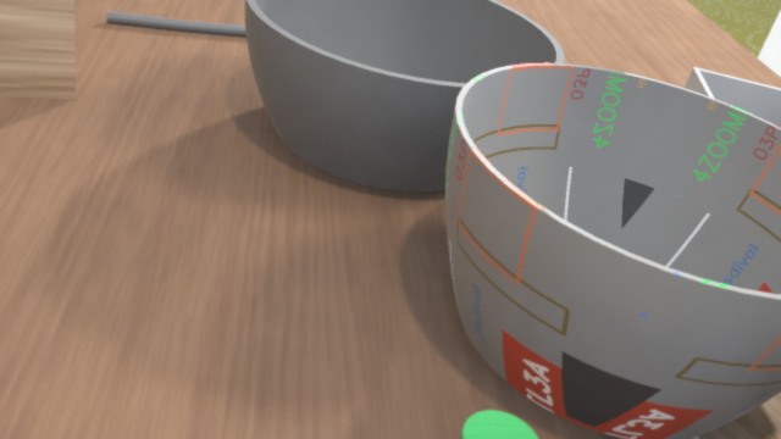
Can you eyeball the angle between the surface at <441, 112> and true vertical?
9°
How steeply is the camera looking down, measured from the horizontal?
32°
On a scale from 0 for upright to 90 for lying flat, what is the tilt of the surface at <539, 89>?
6°
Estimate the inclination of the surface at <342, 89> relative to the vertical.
8°
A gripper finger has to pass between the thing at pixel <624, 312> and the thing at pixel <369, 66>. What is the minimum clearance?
0.8 cm
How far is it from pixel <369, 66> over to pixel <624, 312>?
15.1 cm
